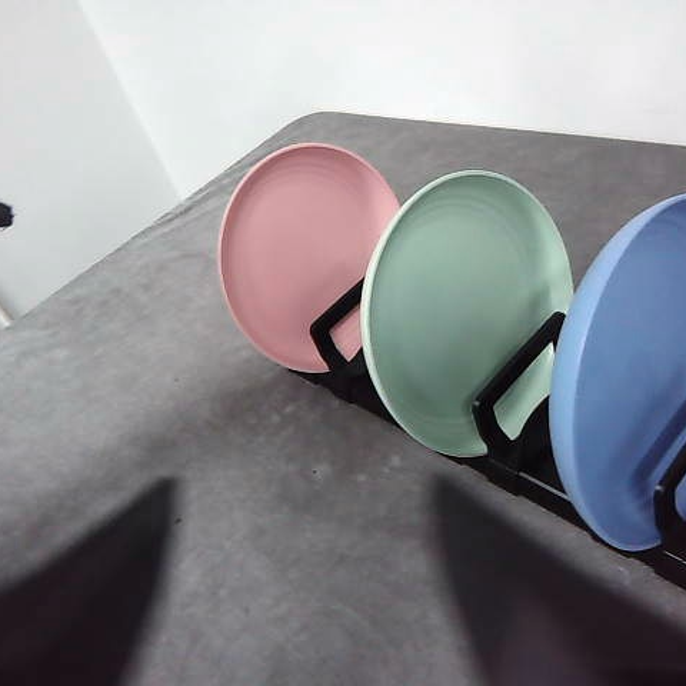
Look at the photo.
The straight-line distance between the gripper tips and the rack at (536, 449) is 38 centimetres.
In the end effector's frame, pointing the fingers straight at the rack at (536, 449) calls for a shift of 17 centimetres right and 16 centimetres down.
